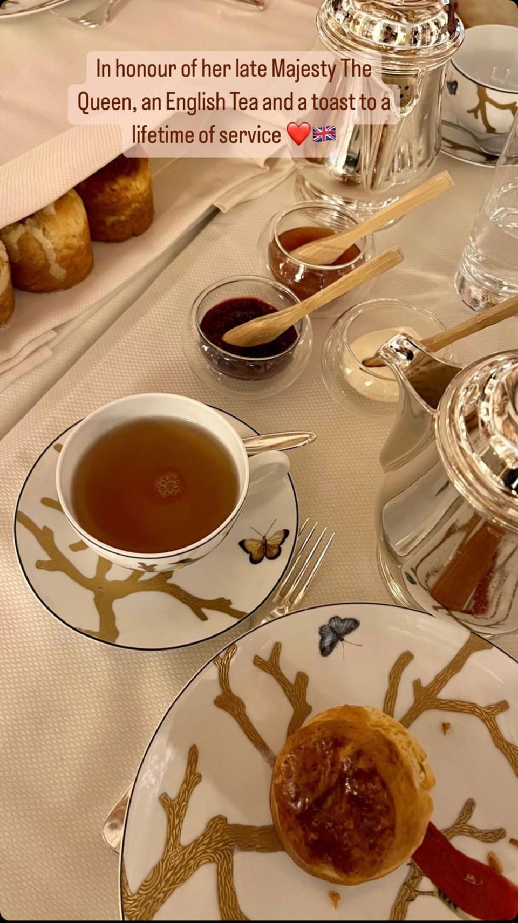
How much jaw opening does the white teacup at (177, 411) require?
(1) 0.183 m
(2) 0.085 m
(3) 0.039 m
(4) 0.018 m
2
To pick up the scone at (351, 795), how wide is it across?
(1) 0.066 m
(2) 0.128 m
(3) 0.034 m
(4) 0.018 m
1
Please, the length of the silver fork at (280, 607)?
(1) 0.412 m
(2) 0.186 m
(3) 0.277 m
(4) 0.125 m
2
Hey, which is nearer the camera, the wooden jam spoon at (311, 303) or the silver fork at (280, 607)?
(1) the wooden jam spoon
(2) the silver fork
2
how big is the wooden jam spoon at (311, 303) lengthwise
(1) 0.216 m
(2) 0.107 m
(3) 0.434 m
2
